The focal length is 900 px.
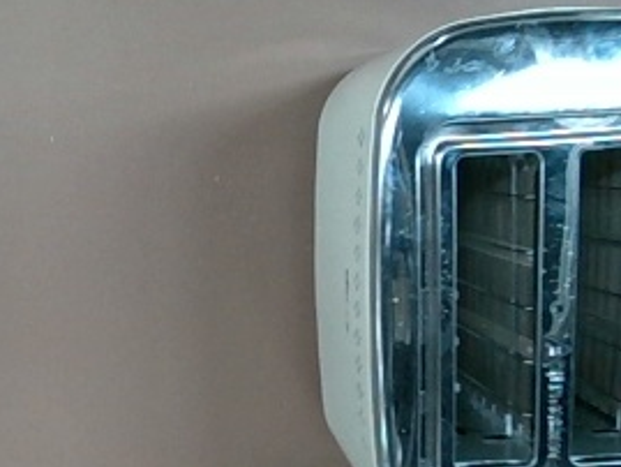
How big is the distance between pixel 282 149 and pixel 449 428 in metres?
0.220

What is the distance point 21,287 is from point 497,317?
0.283 meters

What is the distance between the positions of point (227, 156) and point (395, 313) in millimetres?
197

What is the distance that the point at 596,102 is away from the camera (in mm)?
399

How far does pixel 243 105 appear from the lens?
55.5 centimetres

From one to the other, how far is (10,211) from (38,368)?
0.332 ft

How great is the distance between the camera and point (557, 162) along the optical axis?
1.327 ft

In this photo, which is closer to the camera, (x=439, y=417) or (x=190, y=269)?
(x=439, y=417)

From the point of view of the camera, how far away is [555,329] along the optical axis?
0.419 meters

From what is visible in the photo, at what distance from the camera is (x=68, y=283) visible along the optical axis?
0.545 m

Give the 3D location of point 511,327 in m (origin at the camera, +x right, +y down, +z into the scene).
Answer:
(0.092, 0.045, 0.440)

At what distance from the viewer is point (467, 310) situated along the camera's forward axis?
19.31 inches

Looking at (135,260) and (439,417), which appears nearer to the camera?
(439,417)

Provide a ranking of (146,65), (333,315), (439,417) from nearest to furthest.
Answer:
1. (439,417)
2. (333,315)
3. (146,65)

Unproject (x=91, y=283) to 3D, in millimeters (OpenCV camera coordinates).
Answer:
(-137, 31, 548)

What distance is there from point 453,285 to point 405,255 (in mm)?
28

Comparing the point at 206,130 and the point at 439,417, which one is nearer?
the point at 439,417

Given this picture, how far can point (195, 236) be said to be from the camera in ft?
1.826

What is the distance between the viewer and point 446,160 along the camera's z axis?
15.53 inches

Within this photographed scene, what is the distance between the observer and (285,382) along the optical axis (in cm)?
57.3

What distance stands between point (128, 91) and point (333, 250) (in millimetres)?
163

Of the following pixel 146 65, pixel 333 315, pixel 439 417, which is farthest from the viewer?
pixel 146 65

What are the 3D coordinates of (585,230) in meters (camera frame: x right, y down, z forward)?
(0.131, 0.000, 0.468)
